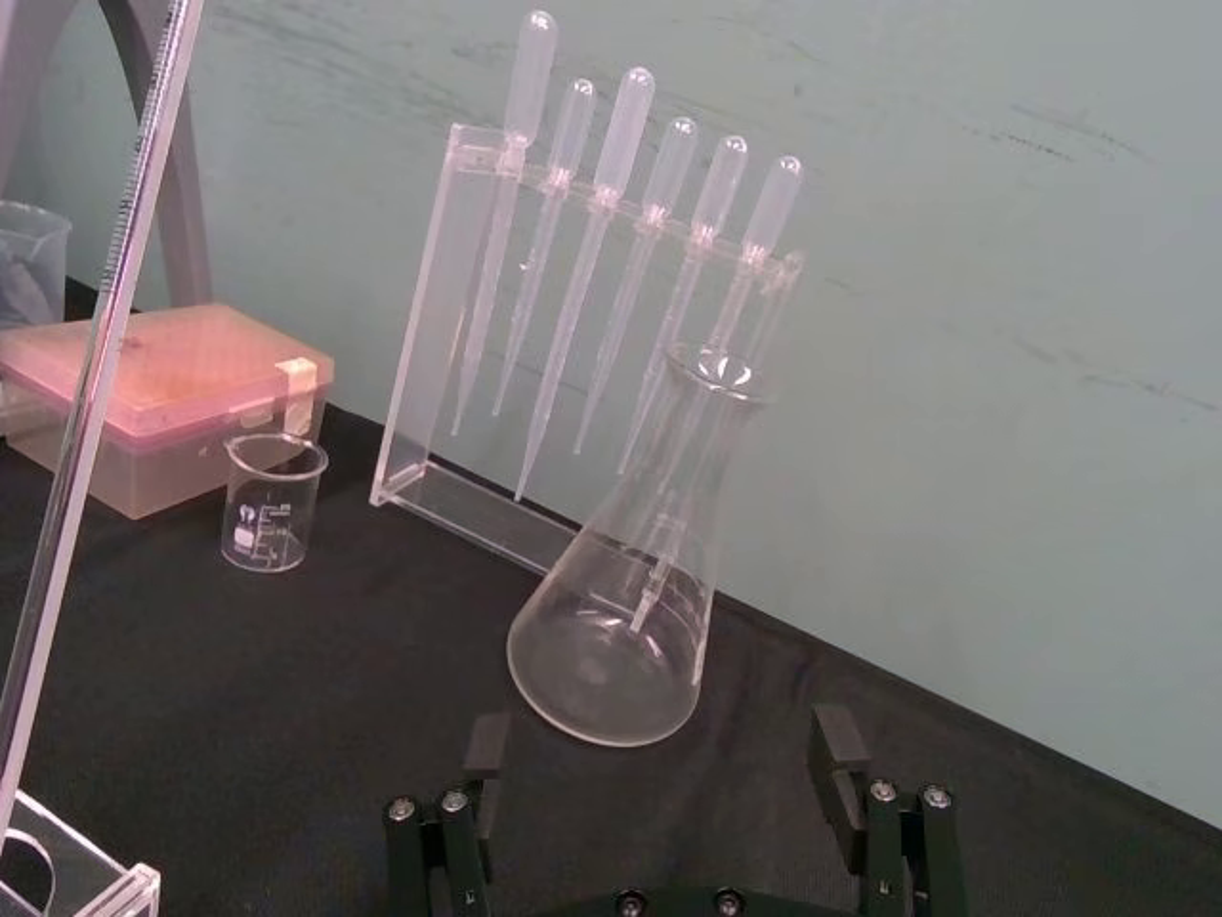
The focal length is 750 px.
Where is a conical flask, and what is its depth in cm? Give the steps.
Pixel: (608, 639)
Opposite edges: (587, 740), (674, 345)
Size in pixels = √((674 − 587)² + (740 − 345)²) = 404 px
True size ≈ 15.8 cm
Depth = focal length × true size ÷ size in pixels = 750 × 15.8 ÷ 404 = 29.3 cm
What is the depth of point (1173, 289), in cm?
50.9
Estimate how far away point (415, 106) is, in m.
0.661
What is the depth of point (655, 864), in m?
0.261
